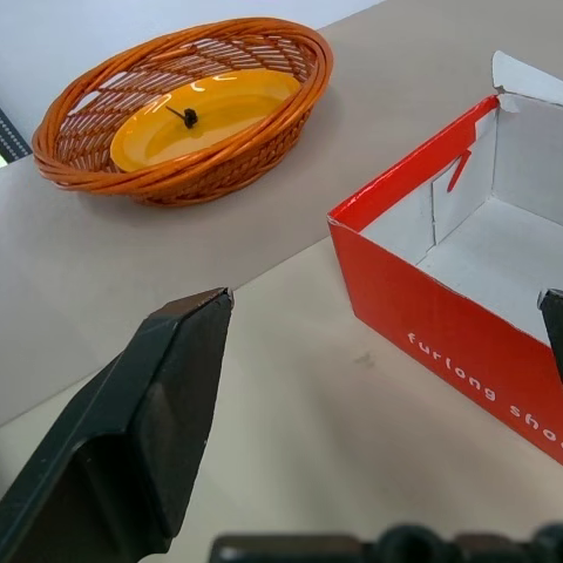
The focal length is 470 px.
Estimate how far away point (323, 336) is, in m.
0.28
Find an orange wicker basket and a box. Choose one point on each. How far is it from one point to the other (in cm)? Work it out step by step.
Orange wicker basket: pixel (72, 140), depth ≈ 41.8 cm
Box: pixel (562, 187), depth ≈ 29.0 cm
Gap in the image plane ≈ 39.1 cm
Depth gap = 41.8 − 29.0 = 12.8 cm
Straight-line distance = √(gap in the image plane² + depth gap²) = √(39.1² + 12.8²) = 41.1 cm
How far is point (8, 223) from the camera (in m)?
0.44
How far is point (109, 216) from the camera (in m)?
0.42
